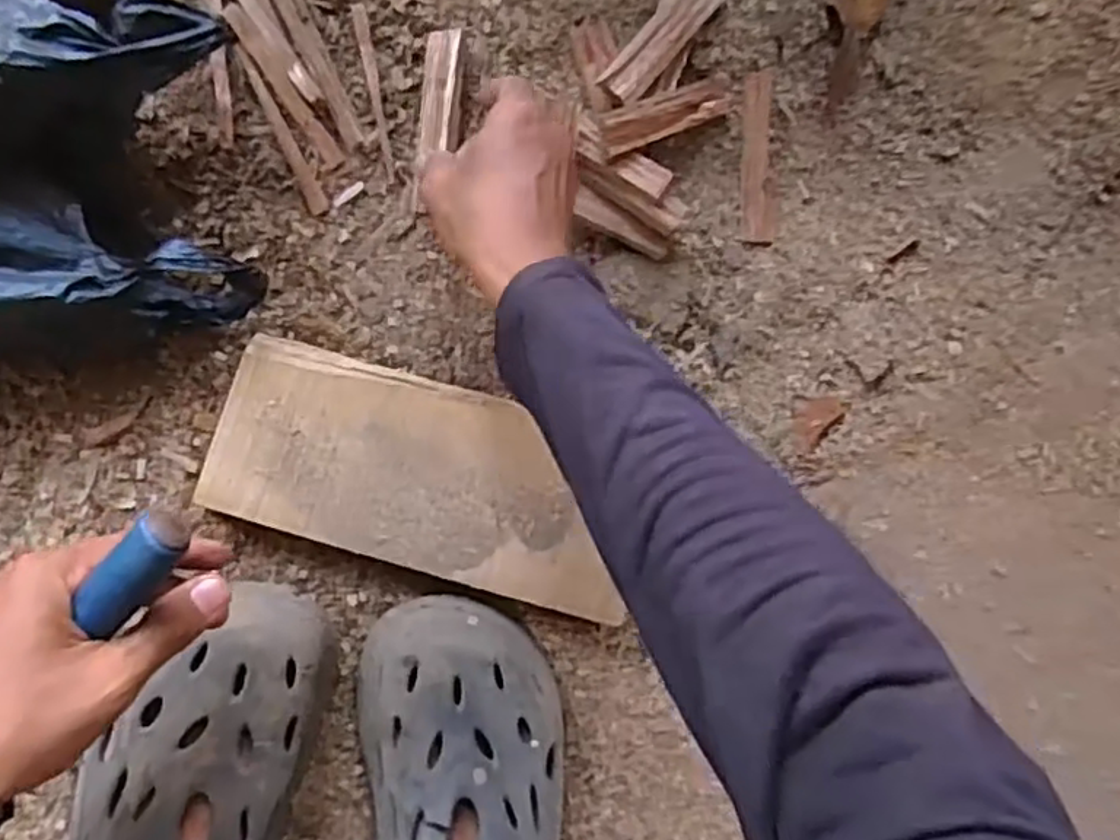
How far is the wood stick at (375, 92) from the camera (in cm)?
53.6
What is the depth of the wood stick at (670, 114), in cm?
54.6
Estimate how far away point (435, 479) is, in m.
0.492
